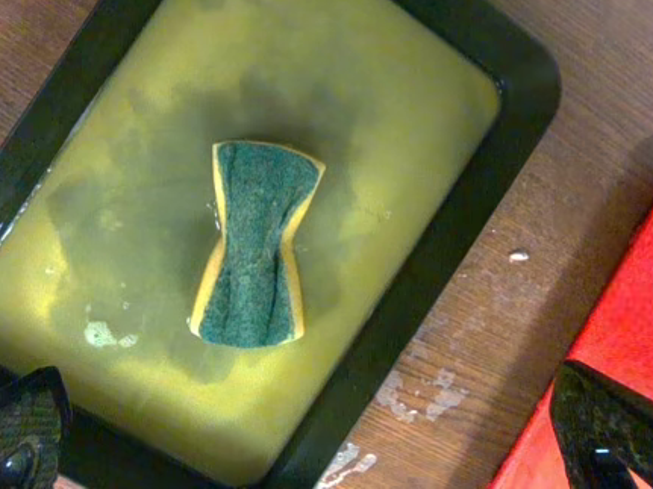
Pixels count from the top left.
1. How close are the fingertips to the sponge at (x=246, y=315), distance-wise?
0.128 m
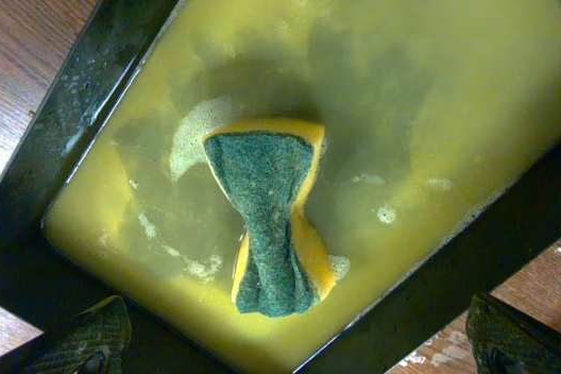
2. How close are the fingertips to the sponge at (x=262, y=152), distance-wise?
0.052 m
